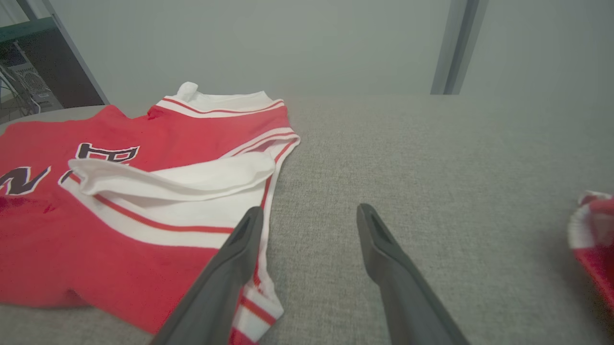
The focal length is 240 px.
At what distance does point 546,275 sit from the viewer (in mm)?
112

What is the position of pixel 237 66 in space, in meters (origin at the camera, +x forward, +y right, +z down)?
(0.591, -0.171, -0.310)

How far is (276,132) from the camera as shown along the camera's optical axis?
212 mm

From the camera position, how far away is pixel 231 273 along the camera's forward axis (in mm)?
73

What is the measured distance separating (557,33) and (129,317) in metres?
0.76

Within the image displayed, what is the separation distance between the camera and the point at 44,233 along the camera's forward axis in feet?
0.48

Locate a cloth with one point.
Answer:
(592,239)

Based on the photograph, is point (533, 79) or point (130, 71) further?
point (130, 71)

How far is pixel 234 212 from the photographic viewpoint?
144mm

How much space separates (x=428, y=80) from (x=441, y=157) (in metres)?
0.47

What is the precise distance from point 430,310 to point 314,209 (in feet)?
0.32

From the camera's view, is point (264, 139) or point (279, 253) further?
point (264, 139)

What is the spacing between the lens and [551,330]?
0.314ft

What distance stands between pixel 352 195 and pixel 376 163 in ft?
0.14

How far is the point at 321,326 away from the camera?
4.20 inches

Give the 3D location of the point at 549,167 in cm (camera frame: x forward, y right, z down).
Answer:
(16.3, 17.6, -1.6)

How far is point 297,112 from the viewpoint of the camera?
265 millimetres

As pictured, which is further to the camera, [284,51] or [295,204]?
[284,51]
